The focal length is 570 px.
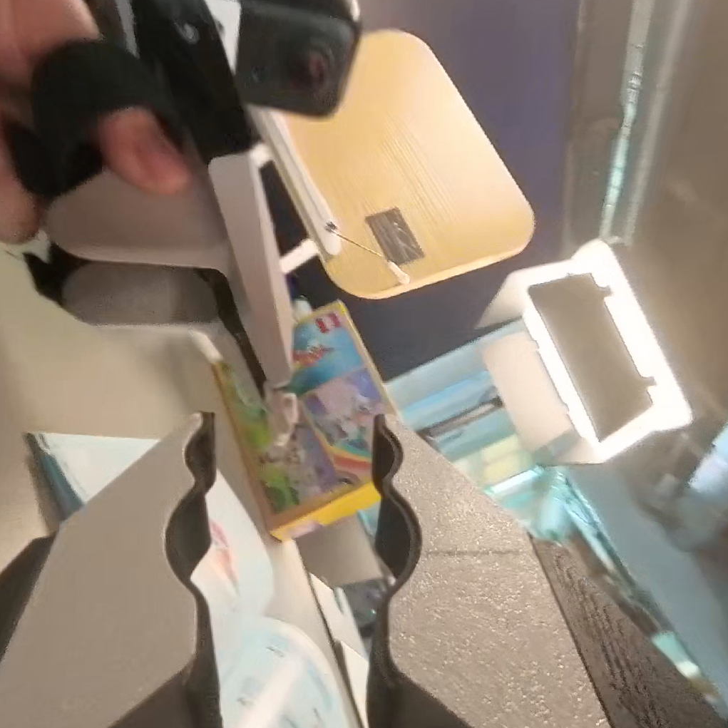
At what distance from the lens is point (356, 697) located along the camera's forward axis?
1.537 ft

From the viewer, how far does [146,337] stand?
1.308 feet

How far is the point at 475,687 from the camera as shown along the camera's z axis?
0.216 ft

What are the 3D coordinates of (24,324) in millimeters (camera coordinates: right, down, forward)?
(-147, -16, 237)

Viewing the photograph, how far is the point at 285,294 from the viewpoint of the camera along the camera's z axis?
173mm

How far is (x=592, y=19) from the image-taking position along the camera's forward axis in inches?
70.34

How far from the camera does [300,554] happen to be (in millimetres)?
543

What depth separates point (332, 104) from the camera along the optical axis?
0.272 metres

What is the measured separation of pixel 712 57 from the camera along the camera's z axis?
339.3 cm

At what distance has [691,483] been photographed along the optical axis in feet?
13.913
